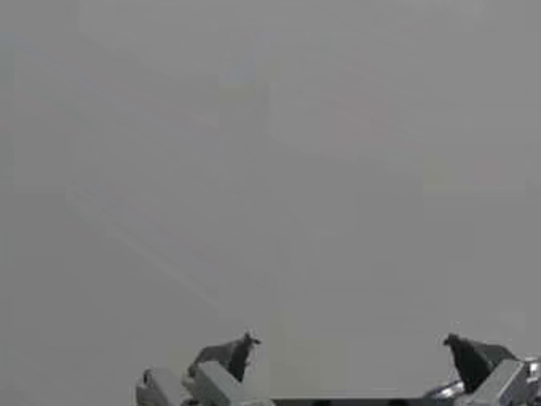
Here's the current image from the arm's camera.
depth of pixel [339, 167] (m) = 0.67
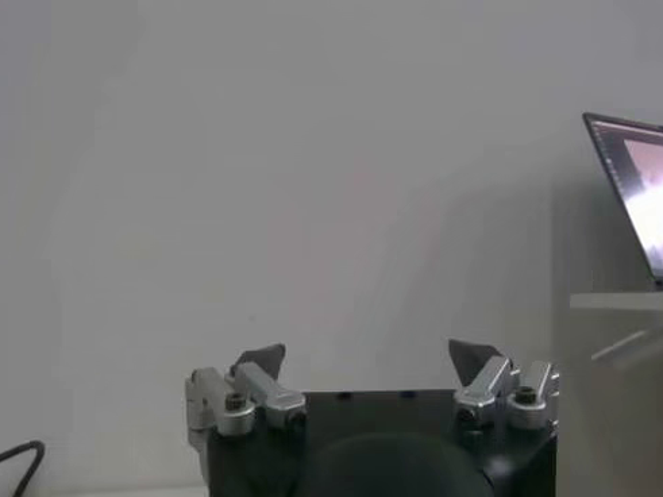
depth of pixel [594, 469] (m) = 0.58
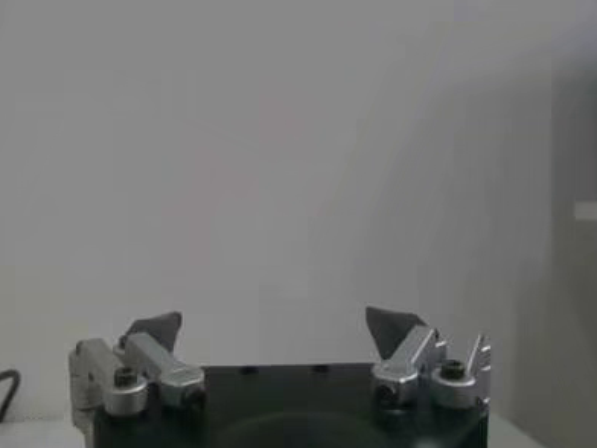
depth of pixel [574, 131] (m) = 0.62
